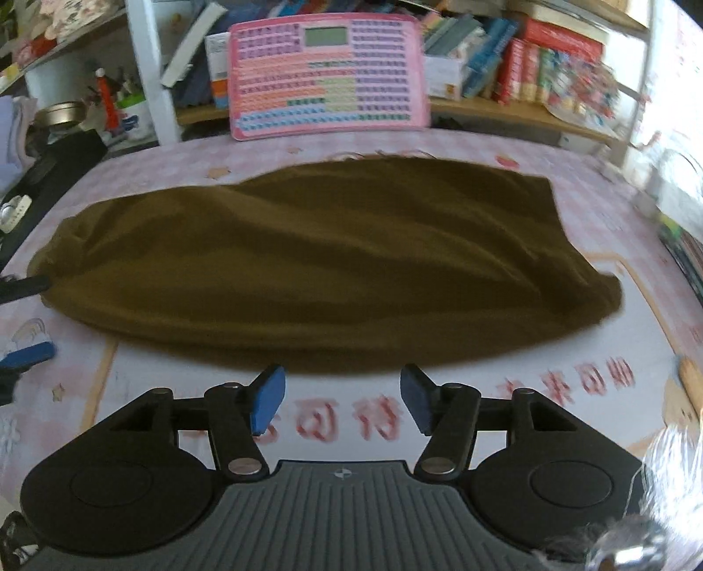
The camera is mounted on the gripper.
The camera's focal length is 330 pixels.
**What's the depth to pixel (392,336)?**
20.0 centimetres.

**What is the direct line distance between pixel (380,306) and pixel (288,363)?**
6.9 centimetres.

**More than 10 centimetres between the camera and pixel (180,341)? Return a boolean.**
True

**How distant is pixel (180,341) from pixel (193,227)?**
10.3 centimetres.

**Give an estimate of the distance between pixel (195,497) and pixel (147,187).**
45.9 centimetres.

